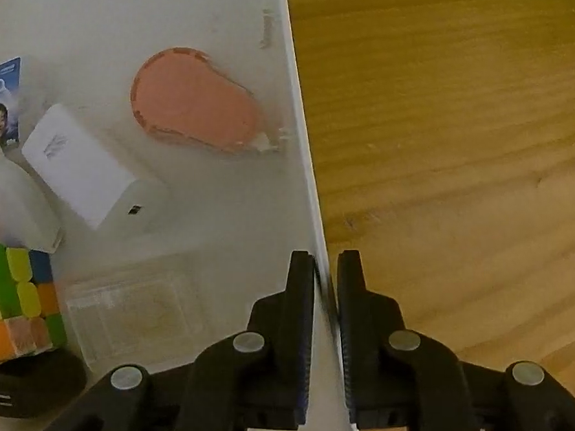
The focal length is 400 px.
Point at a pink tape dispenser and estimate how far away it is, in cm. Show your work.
Location: (192, 107)
Opposite edges: (199, 145), (213, 64)
Span in pixels = sqrt((213 - 199)**2 + (145 - 64)**2) = 82 px
Physical span ~ 4.1 cm
Distance from the camera = focal length * physical span / span in pixels = 400 * 4.1 / 82 = 20.0 cm
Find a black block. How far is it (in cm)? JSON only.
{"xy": [31, 382], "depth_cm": 12.4}
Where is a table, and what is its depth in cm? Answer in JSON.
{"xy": [480, 156], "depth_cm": 21.5}
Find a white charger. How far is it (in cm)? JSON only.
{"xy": [92, 171], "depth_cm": 14.1}
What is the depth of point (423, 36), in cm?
22.4
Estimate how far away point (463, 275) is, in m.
0.202
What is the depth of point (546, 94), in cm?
22.6
